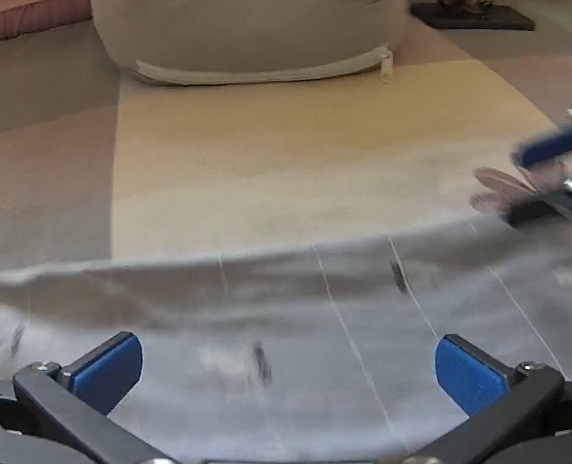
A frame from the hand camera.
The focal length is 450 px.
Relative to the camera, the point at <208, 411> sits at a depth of 17.4 centimetres.
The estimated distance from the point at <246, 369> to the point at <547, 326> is 15.2 centimetres.
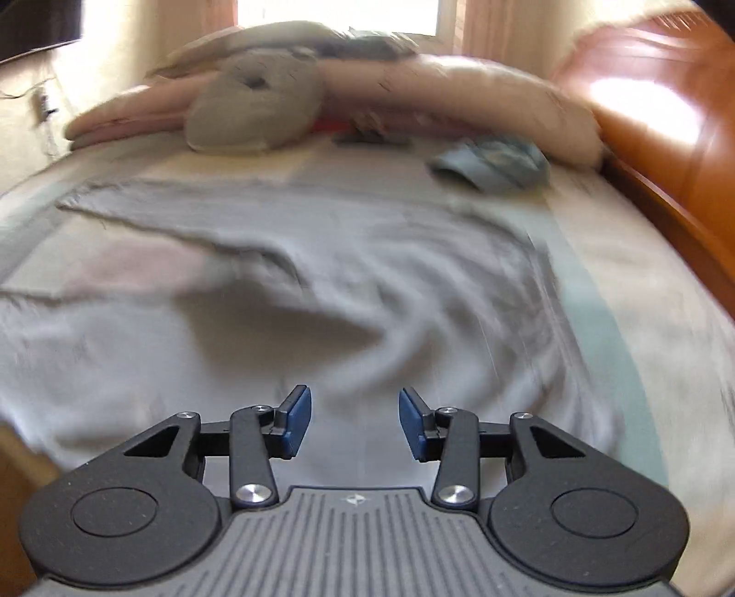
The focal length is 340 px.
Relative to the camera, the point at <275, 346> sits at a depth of 23.4 centimetres.
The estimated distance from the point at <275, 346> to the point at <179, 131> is 99.5 centimetres.
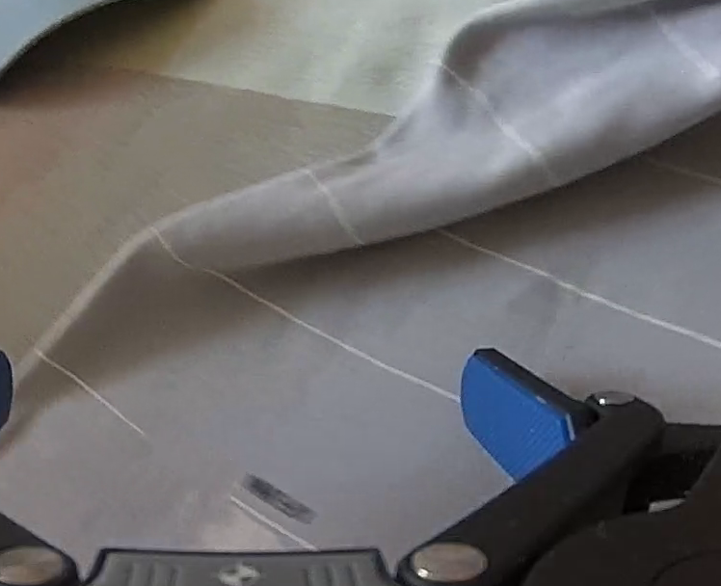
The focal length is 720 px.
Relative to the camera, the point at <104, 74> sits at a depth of 27.8 centimetres.
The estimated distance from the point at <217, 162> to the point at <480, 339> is 11.0 centimetres.
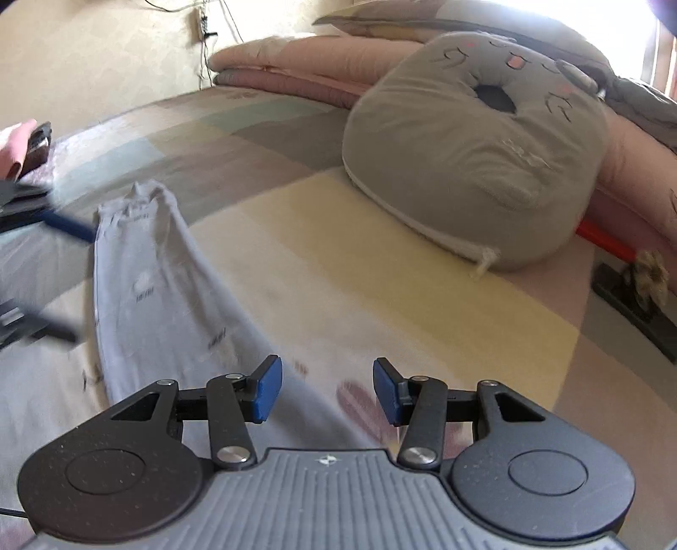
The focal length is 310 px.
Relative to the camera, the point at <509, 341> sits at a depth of 21.4 centimetres.
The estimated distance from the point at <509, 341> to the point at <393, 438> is 12.1 centimetres.
